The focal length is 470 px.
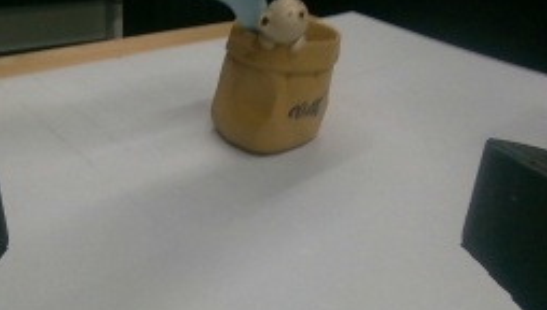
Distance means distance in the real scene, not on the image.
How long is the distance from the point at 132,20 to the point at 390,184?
209.8 cm

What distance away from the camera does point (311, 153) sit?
1.125 ft

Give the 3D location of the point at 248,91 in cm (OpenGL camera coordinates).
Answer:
(-1.7, 4.1, -30.9)

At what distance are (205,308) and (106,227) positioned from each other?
7.3cm

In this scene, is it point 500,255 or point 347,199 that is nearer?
point 500,255

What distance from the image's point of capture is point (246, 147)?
321 millimetres

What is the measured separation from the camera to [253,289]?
21.7cm

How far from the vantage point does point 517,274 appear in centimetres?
8.3

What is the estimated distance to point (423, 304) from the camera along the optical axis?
0.230 metres

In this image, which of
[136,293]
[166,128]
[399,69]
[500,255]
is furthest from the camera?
[399,69]

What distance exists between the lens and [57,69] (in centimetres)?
39.9

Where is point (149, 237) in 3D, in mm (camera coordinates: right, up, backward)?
(-64, -43, -235)

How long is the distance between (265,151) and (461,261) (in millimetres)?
135

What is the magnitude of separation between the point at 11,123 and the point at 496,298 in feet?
1.028

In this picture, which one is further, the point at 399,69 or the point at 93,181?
the point at 399,69

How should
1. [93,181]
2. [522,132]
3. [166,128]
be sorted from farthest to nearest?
[522,132] → [166,128] → [93,181]

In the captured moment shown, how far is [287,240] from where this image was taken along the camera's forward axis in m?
0.253

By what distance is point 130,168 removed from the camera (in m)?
0.284

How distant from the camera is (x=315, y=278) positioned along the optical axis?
9.11 inches

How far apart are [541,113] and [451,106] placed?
95 millimetres

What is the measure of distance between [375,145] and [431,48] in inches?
12.86

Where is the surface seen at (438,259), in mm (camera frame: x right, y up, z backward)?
(88, -57, -263)
